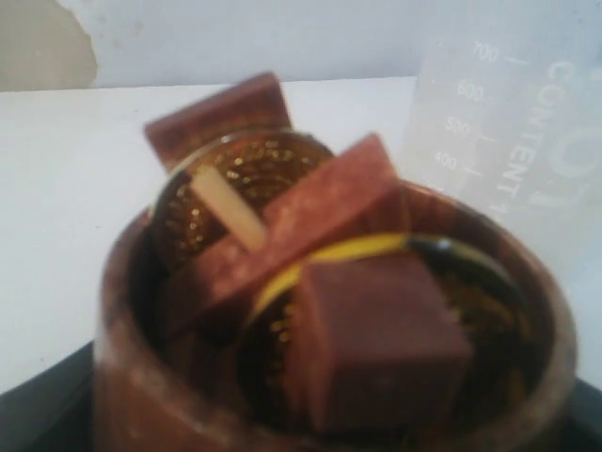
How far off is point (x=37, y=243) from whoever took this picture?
18.2 cm
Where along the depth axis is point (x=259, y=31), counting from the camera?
39.9 cm
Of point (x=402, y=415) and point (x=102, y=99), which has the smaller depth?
point (x=402, y=415)
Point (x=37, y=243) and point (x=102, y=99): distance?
18.2 cm
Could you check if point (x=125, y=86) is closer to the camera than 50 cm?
yes
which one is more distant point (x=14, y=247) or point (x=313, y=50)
point (x=313, y=50)
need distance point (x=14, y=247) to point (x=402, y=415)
16.9 cm
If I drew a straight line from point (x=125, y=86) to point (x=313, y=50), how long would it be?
17.6 cm
